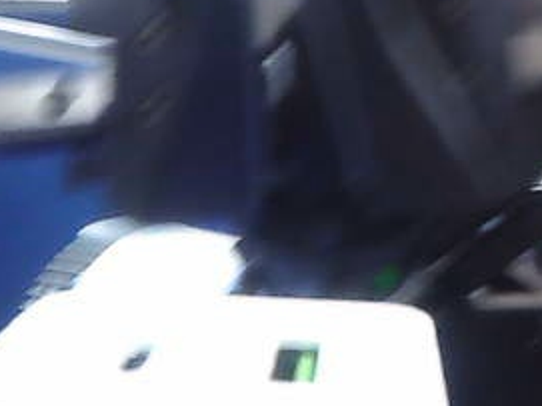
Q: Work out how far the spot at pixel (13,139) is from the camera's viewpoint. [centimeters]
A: Roughly 18.6 centimeters.
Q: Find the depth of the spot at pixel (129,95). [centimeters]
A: Roughly 17.3 centimeters.
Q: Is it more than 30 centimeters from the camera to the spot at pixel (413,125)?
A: Nope.
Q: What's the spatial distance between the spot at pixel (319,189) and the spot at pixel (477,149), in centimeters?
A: Roughly 3.0 centimeters.
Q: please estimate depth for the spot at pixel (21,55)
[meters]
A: Roughly 0.815 meters.
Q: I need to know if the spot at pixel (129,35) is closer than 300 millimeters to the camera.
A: Yep.
